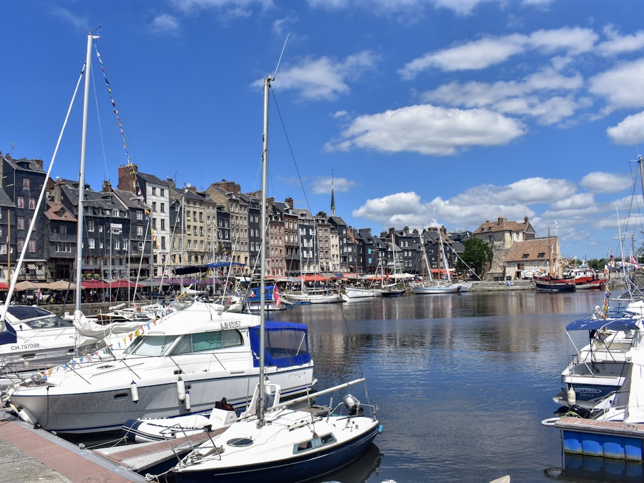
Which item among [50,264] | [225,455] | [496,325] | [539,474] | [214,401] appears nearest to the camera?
[225,455]

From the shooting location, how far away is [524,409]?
69.4 feet

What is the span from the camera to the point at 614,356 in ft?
66.9

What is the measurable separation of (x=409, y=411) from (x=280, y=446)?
9.61m

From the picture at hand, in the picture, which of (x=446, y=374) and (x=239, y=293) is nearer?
(x=446, y=374)

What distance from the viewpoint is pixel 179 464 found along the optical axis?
1208 centimetres

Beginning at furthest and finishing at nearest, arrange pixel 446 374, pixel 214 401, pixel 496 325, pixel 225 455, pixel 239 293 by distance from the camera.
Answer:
pixel 496 325, pixel 239 293, pixel 446 374, pixel 214 401, pixel 225 455

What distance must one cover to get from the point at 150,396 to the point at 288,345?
18.1 feet

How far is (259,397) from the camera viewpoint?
1392 cm

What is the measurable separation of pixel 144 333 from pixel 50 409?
399 centimetres

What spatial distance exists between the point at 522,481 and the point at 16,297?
222ft

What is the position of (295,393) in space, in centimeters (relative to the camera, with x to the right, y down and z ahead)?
(-98, 562, 2081)

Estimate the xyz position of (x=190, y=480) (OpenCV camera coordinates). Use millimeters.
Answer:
(-2748, 5002, 11844)

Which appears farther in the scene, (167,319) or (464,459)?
(167,319)

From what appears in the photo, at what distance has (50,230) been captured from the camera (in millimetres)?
76477

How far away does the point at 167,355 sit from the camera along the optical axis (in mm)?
18487

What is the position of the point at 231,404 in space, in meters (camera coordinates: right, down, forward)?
(-2.99, 5.40, 18.73)

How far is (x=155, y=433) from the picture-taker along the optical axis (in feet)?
49.7

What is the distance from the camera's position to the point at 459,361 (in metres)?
32.0

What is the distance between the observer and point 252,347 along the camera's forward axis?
19884mm

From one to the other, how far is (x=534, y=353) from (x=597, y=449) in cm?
1920

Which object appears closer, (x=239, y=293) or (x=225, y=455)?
(x=225, y=455)

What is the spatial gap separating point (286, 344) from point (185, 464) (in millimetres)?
9152
